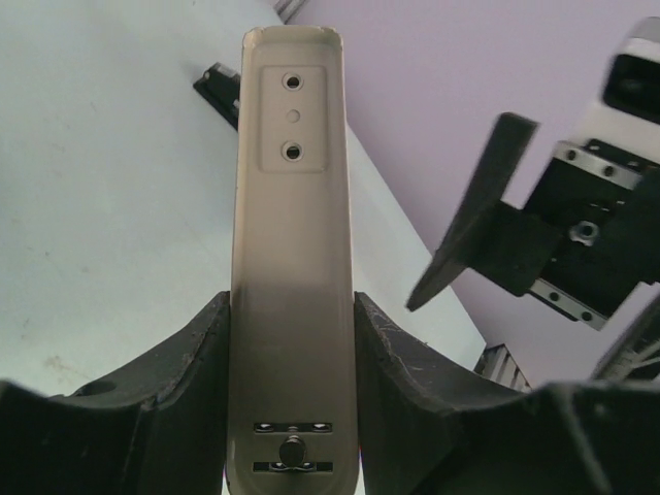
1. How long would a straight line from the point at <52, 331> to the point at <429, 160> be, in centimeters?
64.4 cm
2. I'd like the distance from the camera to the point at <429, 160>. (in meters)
0.773 m
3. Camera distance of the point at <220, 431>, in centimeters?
10.1 cm
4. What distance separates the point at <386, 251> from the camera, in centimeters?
65.0 cm
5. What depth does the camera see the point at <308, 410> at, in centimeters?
11.6 cm
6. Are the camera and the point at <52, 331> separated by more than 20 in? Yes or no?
No
